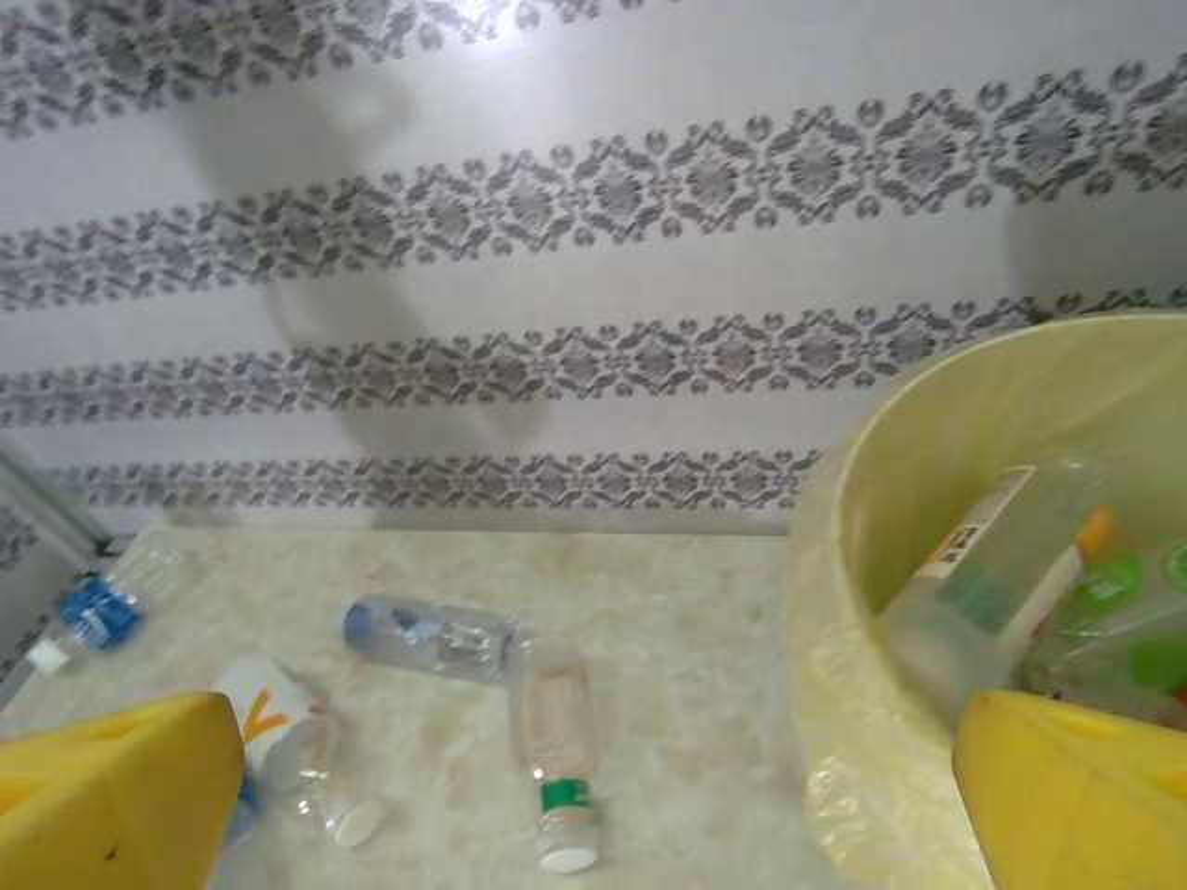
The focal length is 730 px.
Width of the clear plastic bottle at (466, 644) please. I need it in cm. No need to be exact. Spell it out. Six centimetres.
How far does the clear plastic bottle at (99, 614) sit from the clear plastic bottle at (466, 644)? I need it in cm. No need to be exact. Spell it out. Forty-one centimetres.
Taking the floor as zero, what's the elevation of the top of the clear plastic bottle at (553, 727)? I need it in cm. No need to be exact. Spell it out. Five centimetres.
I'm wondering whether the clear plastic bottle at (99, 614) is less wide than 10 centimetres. Yes.
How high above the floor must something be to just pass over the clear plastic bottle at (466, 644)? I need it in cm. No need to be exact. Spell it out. Five centimetres.
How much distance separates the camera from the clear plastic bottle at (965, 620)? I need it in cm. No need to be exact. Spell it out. Thirty-two centimetres.
